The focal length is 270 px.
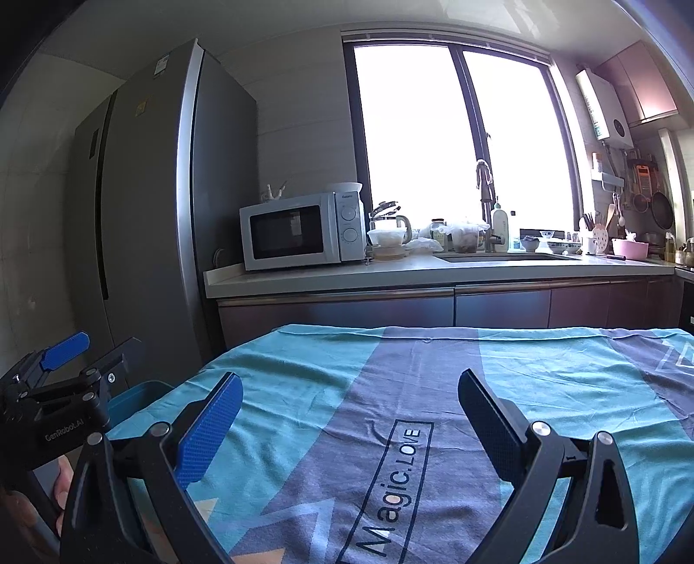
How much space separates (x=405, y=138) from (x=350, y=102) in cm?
35.6

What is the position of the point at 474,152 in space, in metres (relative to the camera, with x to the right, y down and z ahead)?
(0.687, -0.820, 1.187)

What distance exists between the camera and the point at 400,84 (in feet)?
3.726

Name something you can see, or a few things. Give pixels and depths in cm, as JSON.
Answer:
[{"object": "cloth", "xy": [390, 372], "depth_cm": 34.9}, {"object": "bin", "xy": [139, 397], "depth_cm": 39.7}]

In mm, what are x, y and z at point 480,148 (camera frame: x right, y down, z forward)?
(729, -845, 1174)

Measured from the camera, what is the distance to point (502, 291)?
26.55 inches

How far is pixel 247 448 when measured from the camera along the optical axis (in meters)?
0.215

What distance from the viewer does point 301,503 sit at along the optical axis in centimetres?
15.4

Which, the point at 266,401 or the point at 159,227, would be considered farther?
the point at 159,227

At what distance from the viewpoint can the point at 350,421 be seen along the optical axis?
0.843 ft

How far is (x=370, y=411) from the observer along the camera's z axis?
0.887ft

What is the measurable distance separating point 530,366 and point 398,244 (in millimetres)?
756

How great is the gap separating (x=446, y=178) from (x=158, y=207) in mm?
1318

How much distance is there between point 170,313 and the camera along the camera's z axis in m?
0.706

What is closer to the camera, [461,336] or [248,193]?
[461,336]

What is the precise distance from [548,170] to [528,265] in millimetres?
1103

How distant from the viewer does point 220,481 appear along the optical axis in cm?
16.9

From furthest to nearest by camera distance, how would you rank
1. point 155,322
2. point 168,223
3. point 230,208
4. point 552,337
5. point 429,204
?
1. point 429,204
2. point 230,208
3. point 155,322
4. point 168,223
5. point 552,337
